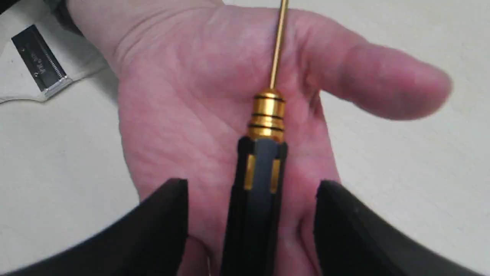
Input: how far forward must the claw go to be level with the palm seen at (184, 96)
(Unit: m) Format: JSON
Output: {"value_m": 0.025}
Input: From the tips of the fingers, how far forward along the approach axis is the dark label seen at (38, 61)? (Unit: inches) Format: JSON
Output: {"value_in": 9.8}
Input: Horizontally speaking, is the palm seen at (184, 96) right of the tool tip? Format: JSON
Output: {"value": false}
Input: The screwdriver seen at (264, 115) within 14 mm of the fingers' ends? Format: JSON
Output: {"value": false}
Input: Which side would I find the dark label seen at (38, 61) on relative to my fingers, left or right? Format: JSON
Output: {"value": "left"}
